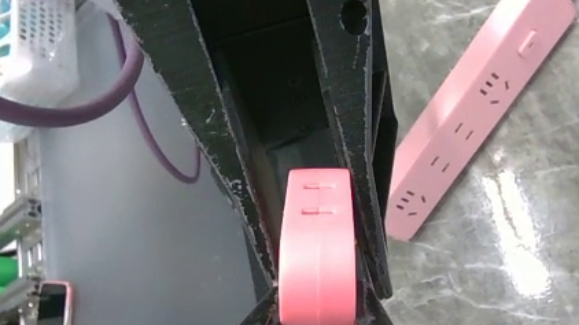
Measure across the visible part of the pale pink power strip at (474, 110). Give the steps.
Physical size ~ 4.7 cm
Endpoints: (442, 87), (494, 125)
Size in pixels = sqrt((494 - 442)**2 + (125 - 87)**2) = 64 px
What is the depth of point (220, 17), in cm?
16.4
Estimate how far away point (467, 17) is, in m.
0.423
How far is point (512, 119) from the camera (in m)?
0.389
